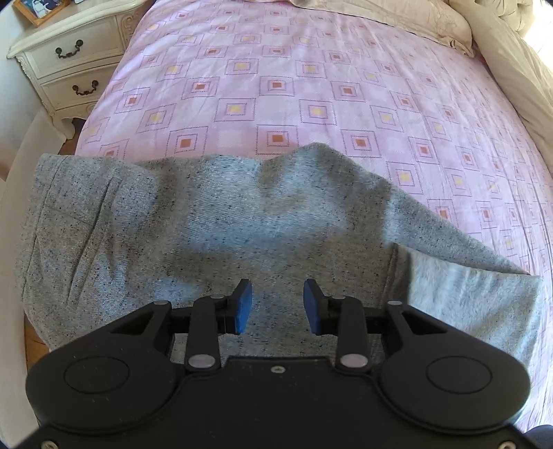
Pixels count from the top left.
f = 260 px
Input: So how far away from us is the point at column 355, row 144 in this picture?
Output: 0.246 m
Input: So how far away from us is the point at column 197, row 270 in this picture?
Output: 0.171 m
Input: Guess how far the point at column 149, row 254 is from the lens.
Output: 0.166 m
